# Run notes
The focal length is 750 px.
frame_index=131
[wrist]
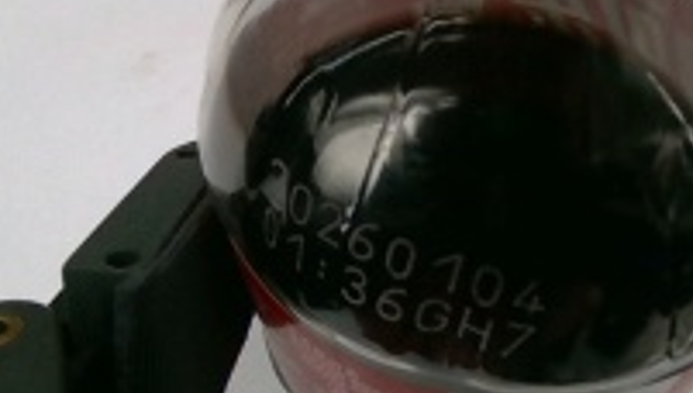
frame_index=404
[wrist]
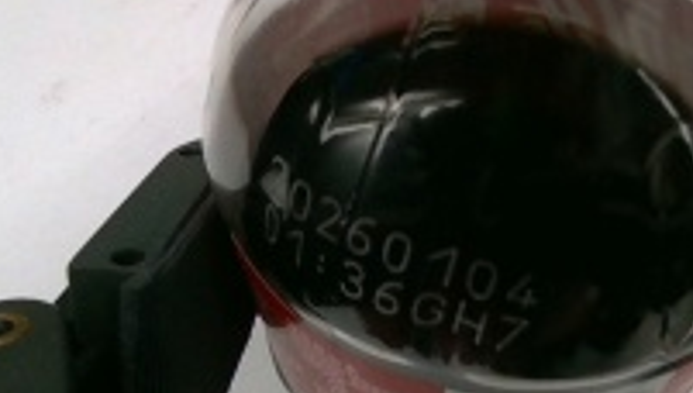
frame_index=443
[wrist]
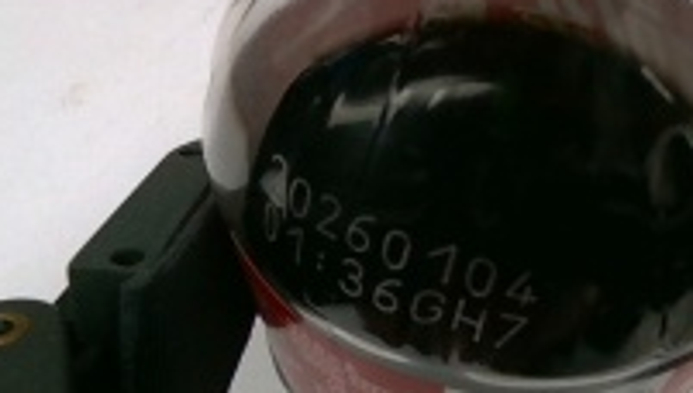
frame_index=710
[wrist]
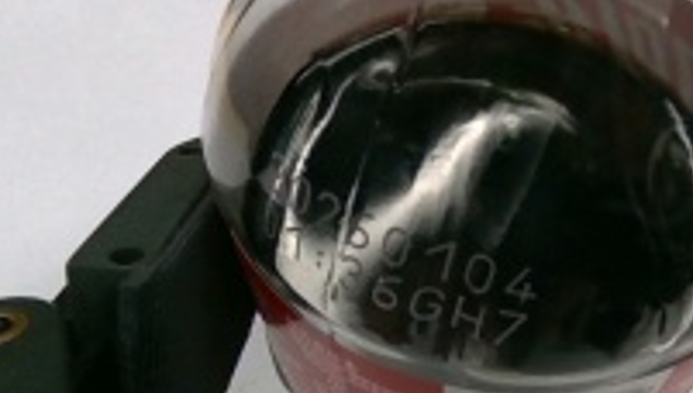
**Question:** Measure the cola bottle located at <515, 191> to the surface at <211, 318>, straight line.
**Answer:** Looks like 1.6 inches.

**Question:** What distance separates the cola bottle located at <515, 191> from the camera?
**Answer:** About 2.6 inches.

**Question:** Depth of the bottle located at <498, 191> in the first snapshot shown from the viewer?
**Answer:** About 2.6 inches from the camera.

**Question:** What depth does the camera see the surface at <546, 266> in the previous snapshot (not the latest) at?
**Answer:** The depth is 2.6 inches.

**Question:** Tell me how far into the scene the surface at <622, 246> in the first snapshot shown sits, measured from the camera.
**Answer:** Approximately 2.5 inches.

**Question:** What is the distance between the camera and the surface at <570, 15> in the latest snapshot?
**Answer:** 2.5 inches.

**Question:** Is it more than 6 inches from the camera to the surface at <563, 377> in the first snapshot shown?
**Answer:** No

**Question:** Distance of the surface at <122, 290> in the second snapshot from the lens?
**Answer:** 3.0 inches, roughly.

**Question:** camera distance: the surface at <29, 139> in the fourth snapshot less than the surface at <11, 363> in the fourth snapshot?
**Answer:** No

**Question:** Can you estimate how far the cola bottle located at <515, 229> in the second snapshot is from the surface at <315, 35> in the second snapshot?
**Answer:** My estimate is 1.0 inches.

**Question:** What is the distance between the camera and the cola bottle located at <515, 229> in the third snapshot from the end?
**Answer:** Around 2.6 inches.

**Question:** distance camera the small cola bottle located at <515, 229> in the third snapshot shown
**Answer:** Close to 2.6 inches.

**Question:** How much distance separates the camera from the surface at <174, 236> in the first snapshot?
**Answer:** Close to 3.3 inches.

